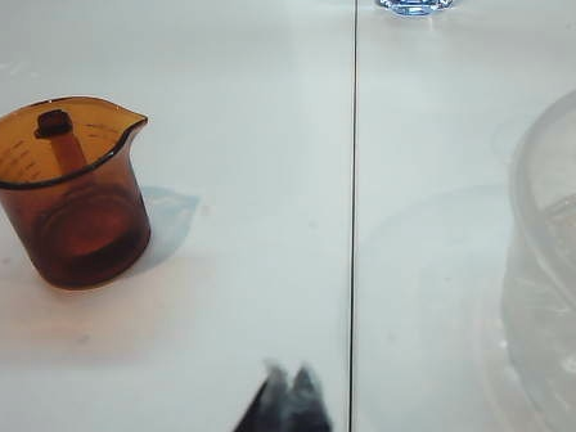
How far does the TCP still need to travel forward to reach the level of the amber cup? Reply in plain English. Roughly 111 mm.
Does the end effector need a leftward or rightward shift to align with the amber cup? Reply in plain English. The amber cup? left.
